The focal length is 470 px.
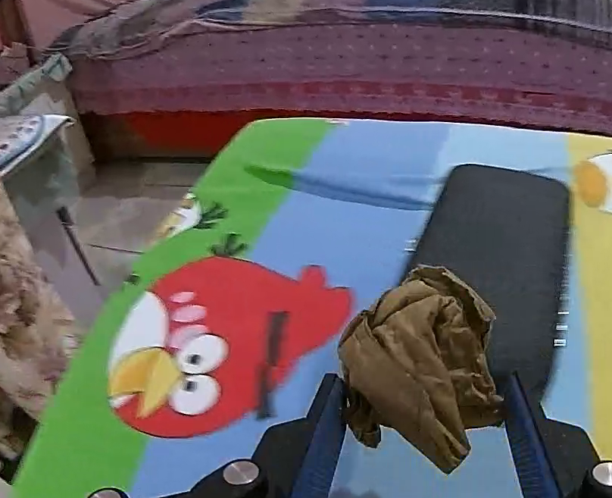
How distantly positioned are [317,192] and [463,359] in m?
0.213

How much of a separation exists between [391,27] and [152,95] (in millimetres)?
717

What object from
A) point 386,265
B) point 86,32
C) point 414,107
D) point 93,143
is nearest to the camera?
point 386,265

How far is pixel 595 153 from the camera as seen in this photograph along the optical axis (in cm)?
28.6

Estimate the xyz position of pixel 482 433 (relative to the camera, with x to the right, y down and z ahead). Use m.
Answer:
(0.068, 0.074, 0.166)

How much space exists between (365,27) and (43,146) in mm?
689

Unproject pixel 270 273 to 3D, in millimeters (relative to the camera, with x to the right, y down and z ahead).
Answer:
(-20, 13, 263)

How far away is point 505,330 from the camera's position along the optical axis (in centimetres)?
18.6

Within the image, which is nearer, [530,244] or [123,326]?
[530,244]

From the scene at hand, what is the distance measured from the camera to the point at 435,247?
0.230m

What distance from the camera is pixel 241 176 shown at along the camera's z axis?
34.8 centimetres

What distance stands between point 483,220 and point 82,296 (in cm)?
87.8

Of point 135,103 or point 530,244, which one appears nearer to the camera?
point 530,244

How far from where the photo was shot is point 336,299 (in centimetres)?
23.8

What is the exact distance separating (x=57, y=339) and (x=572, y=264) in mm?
746

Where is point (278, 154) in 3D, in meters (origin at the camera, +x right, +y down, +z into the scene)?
(-0.023, -0.072, 0.358)

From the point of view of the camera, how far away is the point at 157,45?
1.159 meters

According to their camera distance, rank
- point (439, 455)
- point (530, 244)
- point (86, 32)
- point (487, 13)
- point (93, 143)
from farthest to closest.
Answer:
1. point (93, 143)
2. point (86, 32)
3. point (487, 13)
4. point (530, 244)
5. point (439, 455)

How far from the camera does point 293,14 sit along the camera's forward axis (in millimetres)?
988

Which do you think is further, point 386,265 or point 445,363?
point 386,265

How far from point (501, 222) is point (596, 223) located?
0.068 m

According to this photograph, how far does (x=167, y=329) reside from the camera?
246 mm

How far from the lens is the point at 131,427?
0.201 metres
